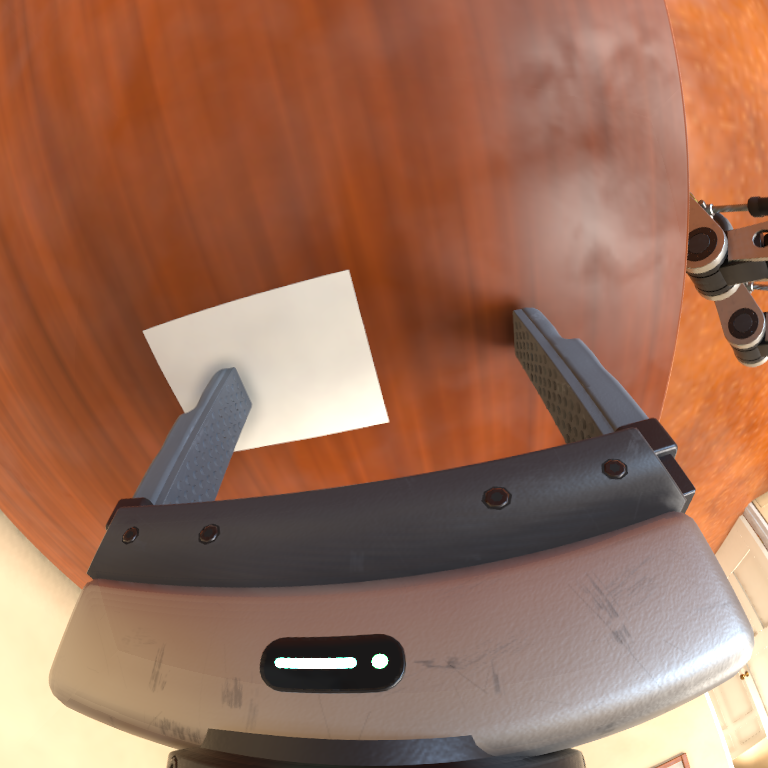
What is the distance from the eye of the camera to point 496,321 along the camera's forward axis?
0.150 metres

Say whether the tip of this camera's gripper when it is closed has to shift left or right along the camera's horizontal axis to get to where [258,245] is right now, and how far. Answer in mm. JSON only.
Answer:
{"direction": "left", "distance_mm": 40}

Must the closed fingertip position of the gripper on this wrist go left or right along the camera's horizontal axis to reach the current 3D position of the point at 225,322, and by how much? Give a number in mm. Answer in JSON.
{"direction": "left", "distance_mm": 57}

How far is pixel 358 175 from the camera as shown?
118 mm

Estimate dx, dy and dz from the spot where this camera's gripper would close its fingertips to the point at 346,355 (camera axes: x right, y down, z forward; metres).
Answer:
(-0.011, -0.002, 0.002)

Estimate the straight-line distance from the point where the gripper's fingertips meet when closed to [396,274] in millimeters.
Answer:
34

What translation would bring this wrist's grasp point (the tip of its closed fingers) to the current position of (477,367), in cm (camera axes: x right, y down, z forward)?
(4.3, 0.3, 0.8)

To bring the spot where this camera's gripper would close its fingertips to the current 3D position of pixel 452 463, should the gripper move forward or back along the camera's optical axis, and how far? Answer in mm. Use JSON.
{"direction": "forward", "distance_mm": 37}

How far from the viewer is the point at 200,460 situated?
0.371ft

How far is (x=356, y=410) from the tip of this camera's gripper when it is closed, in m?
0.028

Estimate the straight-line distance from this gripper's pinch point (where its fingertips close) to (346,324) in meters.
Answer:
0.017

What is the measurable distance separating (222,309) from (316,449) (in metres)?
0.077

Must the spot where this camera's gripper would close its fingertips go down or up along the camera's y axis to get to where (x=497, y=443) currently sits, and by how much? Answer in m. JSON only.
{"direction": "down", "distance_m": 0.038}

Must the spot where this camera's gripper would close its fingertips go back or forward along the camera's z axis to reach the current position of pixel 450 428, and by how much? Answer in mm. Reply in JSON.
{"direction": "forward", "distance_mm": 25}

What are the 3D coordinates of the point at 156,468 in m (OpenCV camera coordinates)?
(-0.069, 0.025, 0.103)

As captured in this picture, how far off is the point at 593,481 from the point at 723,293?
0.672 m

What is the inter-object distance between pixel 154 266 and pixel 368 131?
0.093m

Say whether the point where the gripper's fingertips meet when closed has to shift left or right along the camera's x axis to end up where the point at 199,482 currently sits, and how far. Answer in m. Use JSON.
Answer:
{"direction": "left", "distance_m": 0.053}

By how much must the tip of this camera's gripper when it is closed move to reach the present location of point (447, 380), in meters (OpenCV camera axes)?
(0.031, 0.008, 0.011)

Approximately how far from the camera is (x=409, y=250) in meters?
0.133
